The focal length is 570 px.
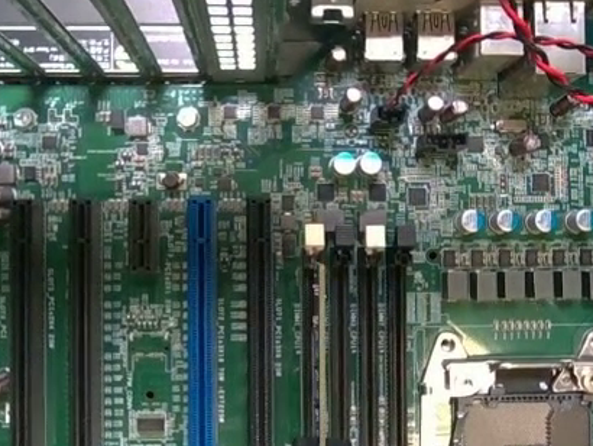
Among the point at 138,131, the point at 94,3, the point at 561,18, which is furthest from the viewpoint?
the point at 138,131

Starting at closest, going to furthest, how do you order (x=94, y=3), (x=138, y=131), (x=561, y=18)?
(x=94, y=3), (x=561, y=18), (x=138, y=131)

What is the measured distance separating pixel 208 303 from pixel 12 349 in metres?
0.070

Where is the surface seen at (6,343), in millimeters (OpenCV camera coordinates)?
(-103, 43, 198)

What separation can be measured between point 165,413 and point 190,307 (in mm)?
39

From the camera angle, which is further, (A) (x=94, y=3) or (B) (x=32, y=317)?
(B) (x=32, y=317)

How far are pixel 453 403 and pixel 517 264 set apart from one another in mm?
56

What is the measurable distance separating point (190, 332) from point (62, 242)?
0.185 ft

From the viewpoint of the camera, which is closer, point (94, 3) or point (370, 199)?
point (94, 3)

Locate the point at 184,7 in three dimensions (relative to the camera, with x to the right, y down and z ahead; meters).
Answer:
(-0.029, -0.055, 0.147)

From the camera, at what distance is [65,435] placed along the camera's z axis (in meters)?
0.197

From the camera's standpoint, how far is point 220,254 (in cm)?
20.5

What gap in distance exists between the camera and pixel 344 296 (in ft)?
0.671

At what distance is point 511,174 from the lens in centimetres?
21.3

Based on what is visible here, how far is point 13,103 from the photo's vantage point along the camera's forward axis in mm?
204

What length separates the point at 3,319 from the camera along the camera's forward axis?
0.198 metres

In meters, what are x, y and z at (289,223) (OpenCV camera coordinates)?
(-0.003, 0.000, 0.207)

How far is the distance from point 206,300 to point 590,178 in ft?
0.488

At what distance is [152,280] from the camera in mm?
203

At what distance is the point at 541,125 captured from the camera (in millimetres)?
215

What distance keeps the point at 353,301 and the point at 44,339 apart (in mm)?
111

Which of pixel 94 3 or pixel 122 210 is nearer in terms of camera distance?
pixel 94 3

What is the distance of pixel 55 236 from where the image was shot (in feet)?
0.662
